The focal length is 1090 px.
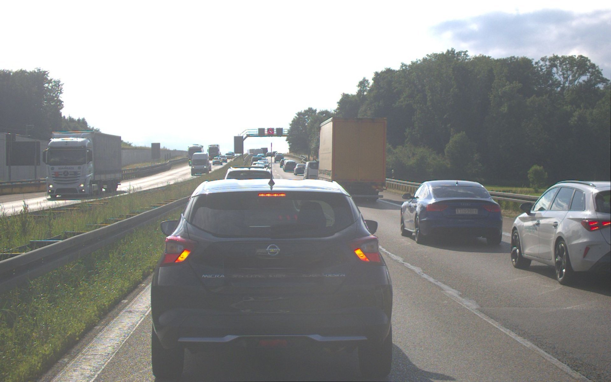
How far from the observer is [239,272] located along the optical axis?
716 cm

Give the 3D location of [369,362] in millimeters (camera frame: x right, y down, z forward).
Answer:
(489, 1279, 8017)

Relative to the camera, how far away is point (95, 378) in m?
8.14

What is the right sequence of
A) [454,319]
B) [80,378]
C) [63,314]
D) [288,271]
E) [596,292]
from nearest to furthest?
[288,271], [80,378], [63,314], [454,319], [596,292]

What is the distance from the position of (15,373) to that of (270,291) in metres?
2.04

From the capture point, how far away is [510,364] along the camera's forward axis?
876 cm

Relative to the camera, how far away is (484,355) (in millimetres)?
9280

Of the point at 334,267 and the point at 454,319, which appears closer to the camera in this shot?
the point at 334,267

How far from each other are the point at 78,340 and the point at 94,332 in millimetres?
870

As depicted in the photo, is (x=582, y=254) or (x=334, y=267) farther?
(x=582, y=254)

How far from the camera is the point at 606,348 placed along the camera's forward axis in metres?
9.60

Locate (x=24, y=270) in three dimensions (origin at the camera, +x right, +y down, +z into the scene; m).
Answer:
(-2.57, 0.76, 10.04)

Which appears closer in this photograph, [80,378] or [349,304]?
[349,304]

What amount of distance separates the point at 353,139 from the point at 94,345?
1642 inches

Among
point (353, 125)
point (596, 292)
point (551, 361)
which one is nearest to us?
point (551, 361)

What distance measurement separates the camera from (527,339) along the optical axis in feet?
33.1

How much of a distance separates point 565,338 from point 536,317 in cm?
151

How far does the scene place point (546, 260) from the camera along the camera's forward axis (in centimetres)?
1640

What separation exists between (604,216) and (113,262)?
21.2 ft

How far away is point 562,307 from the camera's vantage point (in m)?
12.7

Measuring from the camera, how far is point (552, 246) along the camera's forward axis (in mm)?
15962

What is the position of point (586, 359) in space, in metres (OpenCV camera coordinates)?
(2.32, 1.41, 8.97)

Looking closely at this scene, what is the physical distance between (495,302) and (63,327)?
5544mm
